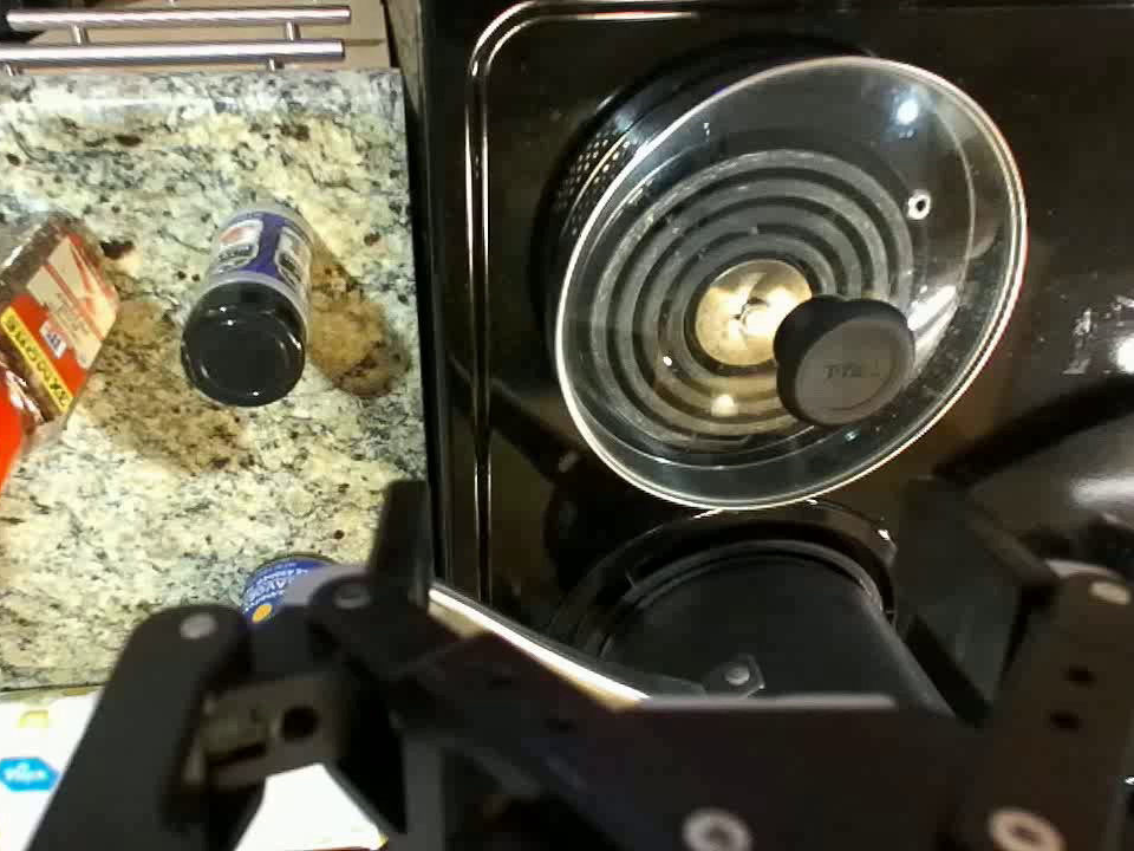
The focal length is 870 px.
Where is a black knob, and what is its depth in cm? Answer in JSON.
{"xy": [846, 352], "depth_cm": 31.6}
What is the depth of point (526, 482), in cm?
44.0
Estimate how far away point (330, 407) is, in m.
0.465
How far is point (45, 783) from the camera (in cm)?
51.9
